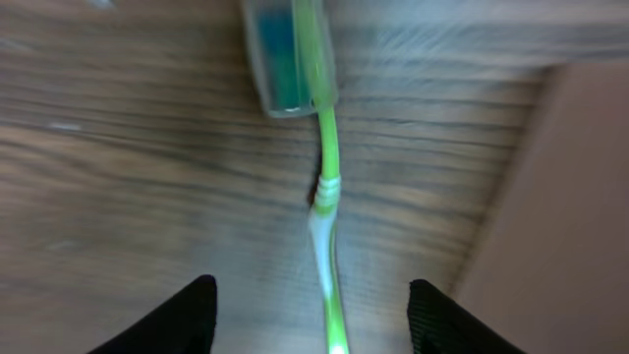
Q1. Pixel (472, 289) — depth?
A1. 5.7 inches.

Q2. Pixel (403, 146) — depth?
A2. 4.7 inches.

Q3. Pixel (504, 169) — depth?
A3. 4.8 inches.

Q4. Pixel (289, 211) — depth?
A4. 5.1 inches.

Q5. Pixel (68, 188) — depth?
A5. 5.0 inches.

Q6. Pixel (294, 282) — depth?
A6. 5.6 inches.

